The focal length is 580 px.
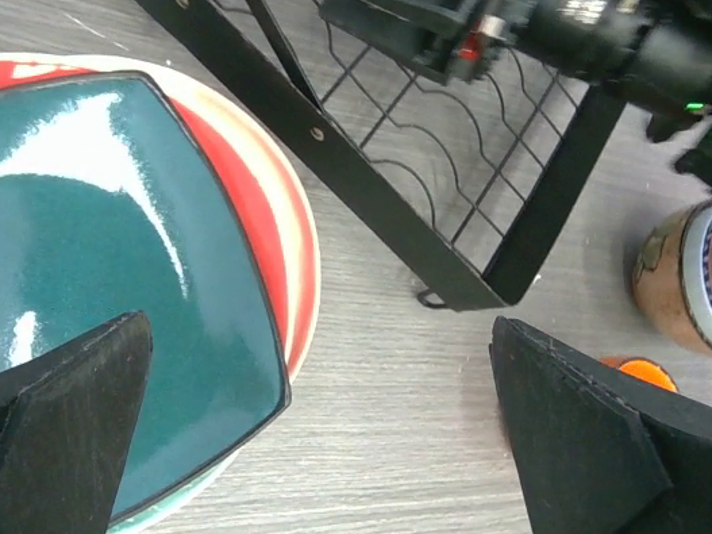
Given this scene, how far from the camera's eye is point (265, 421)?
26.2 cm

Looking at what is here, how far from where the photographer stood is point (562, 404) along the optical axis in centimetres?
10.5

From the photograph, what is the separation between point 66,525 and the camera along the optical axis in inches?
3.93

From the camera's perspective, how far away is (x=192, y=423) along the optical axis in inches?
9.97

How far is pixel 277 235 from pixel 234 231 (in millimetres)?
22

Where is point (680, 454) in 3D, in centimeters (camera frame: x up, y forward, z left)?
(-2.2, 7.1, -3.9)

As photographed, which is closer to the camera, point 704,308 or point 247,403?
point 247,403

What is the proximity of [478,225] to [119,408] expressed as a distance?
33.7 centimetres

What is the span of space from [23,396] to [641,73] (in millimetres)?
283

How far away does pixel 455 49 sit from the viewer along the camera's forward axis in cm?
28.4

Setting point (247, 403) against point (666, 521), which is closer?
point (666, 521)

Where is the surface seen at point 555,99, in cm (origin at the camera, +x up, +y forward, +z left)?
(13.8, 48.1, -16.3)

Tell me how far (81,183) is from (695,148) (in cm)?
28.4

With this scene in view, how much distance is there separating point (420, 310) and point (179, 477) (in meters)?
0.206

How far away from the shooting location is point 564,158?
440 mm

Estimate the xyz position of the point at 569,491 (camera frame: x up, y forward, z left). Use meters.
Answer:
(-0.039, 0.103, -0.037)

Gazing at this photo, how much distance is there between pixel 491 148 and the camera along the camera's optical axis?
44.0 cm

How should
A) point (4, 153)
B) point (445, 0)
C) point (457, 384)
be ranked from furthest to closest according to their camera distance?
point (457, 384) → point (445, 0) → point (4, 153)

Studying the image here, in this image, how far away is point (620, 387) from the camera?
95 millimetres

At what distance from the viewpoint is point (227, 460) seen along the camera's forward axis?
0.263 m

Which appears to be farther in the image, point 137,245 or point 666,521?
point 137,245

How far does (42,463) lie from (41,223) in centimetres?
17.8

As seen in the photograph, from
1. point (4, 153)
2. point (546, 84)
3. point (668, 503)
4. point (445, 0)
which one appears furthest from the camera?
point (546, 84)
